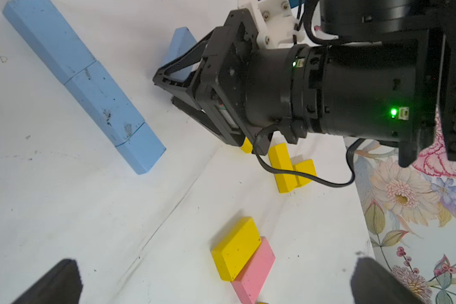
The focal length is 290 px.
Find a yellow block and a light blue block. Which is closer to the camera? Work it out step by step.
Yellow block: at (234, 250), depth ≈ 28.4 cm
Light blue block: at (39, 21), depth ≈ 20.4 cm
Compare the depths: 20.4 < 28.4
Answer: light blue block
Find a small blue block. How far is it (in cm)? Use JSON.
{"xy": [183, 39], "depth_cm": 30.2}
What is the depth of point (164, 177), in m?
0.263
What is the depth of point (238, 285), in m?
0.284
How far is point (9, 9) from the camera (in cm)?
19.6
